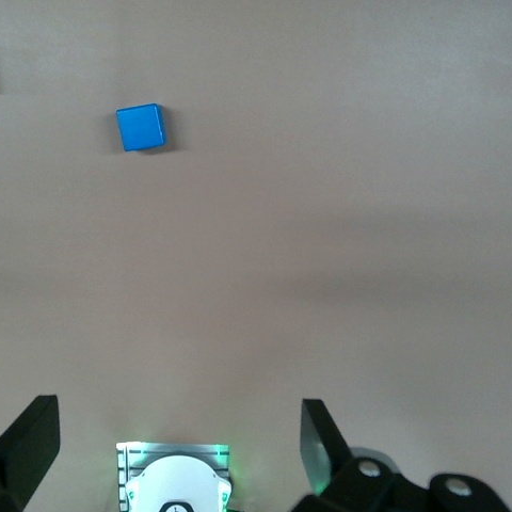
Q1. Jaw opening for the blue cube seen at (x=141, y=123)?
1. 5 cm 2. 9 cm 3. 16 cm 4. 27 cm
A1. 1

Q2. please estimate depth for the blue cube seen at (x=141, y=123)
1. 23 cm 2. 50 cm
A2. 2

